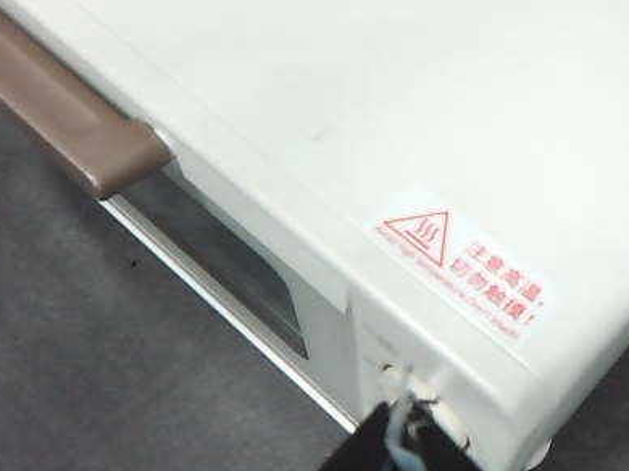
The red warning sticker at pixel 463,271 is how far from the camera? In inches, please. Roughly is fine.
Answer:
7 inches
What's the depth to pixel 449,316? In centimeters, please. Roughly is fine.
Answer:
18 centimeters
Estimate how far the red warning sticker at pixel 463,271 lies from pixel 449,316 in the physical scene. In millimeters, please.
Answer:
14 millimeters
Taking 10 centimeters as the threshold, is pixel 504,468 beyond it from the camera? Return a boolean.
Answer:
true
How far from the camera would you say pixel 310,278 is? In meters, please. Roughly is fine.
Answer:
0.22 meters
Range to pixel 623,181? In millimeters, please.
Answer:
200 millimeters
